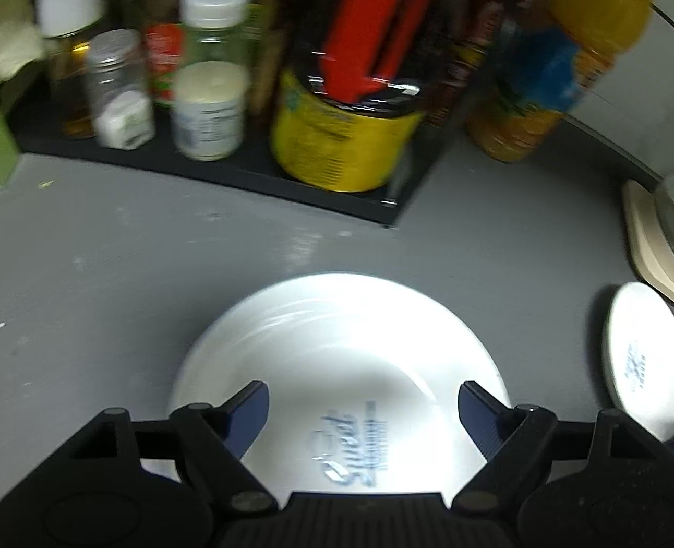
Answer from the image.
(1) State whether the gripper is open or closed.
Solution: The gripper is open, with its two fingers spread apart.
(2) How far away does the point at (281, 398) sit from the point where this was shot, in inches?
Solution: 8.8
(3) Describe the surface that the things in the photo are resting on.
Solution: They are resting on a smooth grey countertop.
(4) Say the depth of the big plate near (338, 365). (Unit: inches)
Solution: 9.4
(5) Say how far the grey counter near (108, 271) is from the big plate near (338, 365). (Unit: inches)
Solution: 6.7
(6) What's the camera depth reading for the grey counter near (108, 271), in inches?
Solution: 9.4
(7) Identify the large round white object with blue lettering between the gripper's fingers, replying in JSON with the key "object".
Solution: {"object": "plate"}
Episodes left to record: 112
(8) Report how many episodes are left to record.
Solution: There are 112 episodes left to record.
